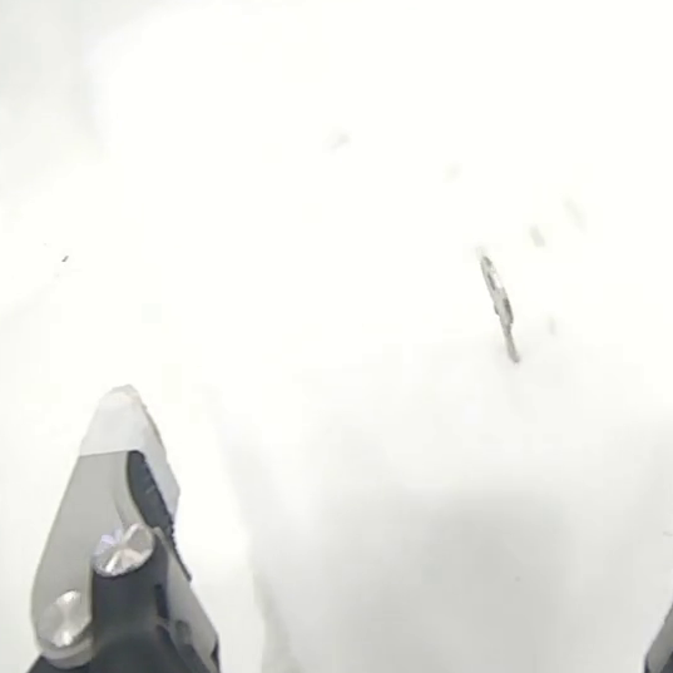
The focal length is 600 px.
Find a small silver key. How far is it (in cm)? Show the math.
Position in the image: (499, 305)
Edge pixels: (484, 252), (519, 361)
Span in pixels = sqrt((519 - 484)^2 + (361 - 252)^2) = 114 px
True span ≈ 3.4 cm
Depth = focal length * true span / span in pixels = 600 * 3.4 / 114 = 17.9 cm
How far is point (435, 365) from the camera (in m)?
0.17
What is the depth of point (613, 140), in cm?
18.1
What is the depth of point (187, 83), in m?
0.21
